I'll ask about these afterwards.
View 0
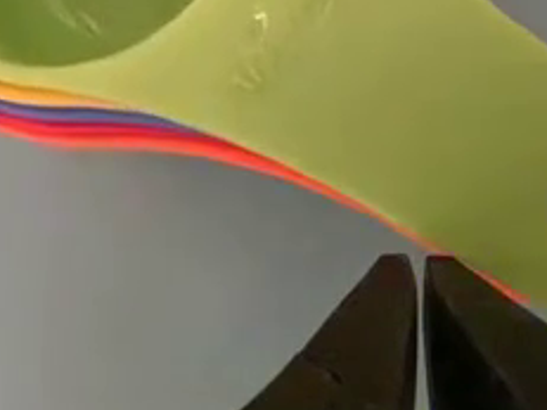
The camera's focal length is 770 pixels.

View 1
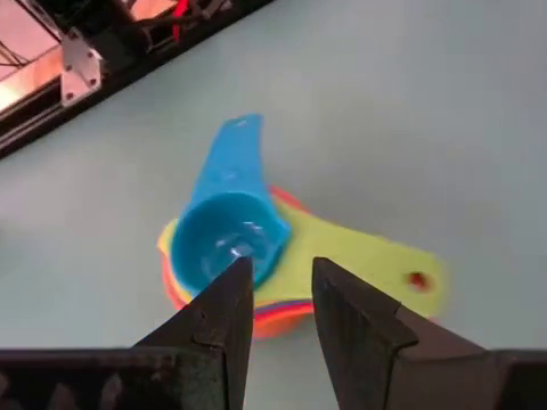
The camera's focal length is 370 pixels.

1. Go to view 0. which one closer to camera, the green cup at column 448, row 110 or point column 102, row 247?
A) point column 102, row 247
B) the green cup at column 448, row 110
B
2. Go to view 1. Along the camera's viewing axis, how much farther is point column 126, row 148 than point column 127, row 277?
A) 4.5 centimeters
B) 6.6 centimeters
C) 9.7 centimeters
B
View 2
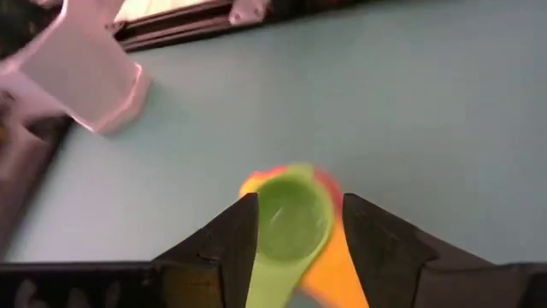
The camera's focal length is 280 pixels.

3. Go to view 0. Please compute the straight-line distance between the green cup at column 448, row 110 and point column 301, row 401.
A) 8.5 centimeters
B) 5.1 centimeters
B
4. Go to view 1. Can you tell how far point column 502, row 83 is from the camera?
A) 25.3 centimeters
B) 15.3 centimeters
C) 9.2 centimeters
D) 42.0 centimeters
A
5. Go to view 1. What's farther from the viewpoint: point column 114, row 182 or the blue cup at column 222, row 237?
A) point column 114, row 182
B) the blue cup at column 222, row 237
A
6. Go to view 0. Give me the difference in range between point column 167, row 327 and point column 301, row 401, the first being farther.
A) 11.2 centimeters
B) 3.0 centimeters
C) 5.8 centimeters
A
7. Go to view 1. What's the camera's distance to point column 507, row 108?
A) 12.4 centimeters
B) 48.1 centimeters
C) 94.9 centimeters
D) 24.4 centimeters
D
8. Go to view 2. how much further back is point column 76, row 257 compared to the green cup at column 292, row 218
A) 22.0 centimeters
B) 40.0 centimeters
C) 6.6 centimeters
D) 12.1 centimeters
D
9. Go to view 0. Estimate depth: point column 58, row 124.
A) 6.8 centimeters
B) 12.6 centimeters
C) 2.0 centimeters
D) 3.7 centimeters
B
